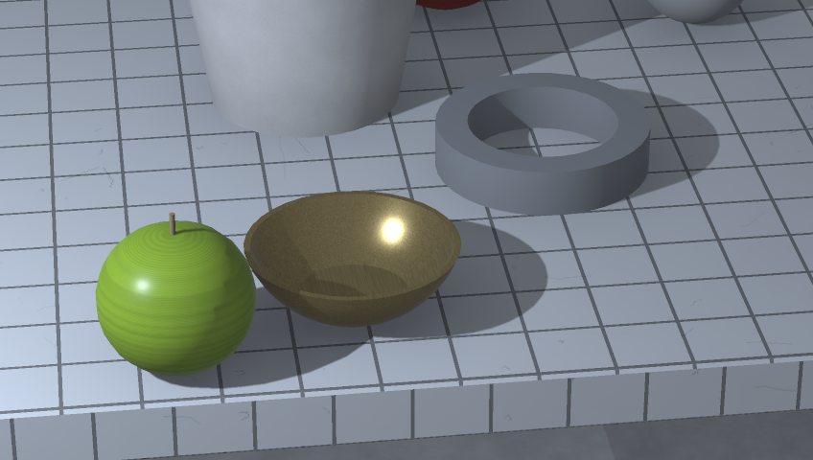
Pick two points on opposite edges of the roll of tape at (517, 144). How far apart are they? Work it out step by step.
Actual size ≈ 10.6 cm
Edges: (435, 144), (649, 144)
Size in the image = 649 - 435 = 214 px
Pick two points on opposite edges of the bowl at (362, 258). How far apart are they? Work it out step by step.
Actual size ≈ 9.6 cm
Edges: (246, 258), (456, 258)
Size in the image = 456 - 246 = 210 px
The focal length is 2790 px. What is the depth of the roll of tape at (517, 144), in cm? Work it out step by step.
Distance = focal length * actual size / size in the image = 2790 * 10.6 / 214 = 138.2 cm
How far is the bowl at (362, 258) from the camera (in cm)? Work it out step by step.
Distance = focal length * actual size / size in the image = 2790 * 9.6 / 210 = 127.5 cm
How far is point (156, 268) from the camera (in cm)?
120.5
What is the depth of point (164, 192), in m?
1.388
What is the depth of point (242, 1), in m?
1.392
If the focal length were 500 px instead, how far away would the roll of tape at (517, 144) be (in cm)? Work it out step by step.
Distance = focal length * actual size / size in the image = 500 * 10.6 / 214 = 24.8 cm
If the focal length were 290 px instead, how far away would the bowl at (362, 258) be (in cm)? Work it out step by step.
Distance = focal length * actual size / size in the image = 290 * 9.6 / 210 = 13.3 cm
